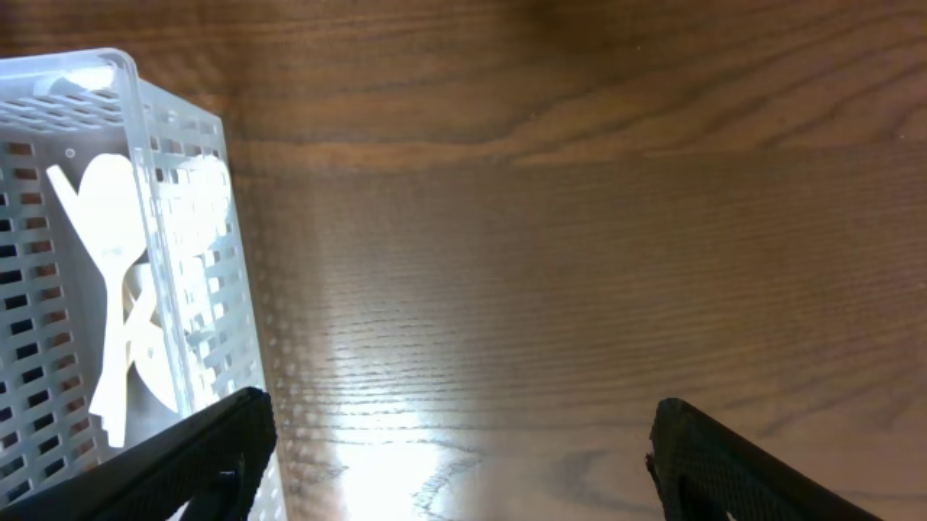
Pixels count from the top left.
Toward the white utensil @ (102, 209) in the image: is the container @ (81, 110) moved up or down?
1. up
2. down
=> 2
Which side should the gripper move toward to increase its distance from the container @ (81, 110)?
1. right
2. left
=> 1
If the gripper were moved 0.2 m forward, would its fingertips stop short of the white utensil @ (102, 209)?
1. No
2. Yes
=> 1
